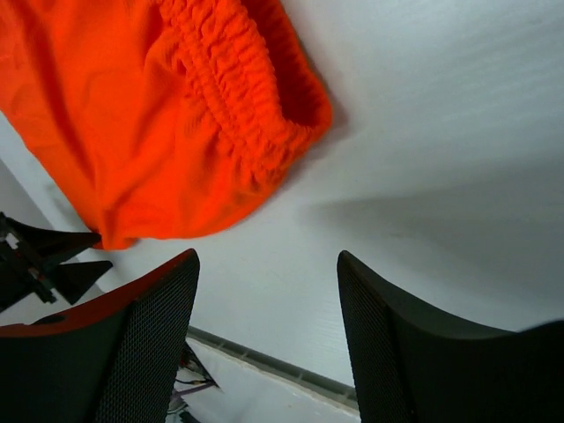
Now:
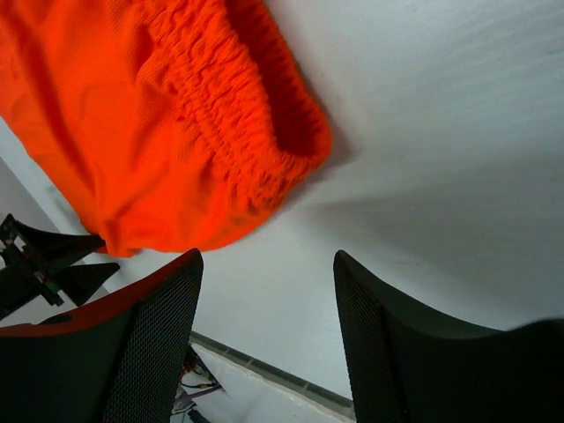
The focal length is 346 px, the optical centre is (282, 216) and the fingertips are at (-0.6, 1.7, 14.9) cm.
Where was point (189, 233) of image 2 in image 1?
[190, 215]
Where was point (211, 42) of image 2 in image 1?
[221, 18]
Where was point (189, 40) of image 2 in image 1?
[199, 17]
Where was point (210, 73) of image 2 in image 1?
[219, 49]
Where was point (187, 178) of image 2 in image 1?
[194, 156]
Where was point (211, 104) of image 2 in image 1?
[219, 79]
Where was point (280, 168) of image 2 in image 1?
[284, 137]
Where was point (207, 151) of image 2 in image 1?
[213, 125]
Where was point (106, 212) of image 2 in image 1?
[105, 201]
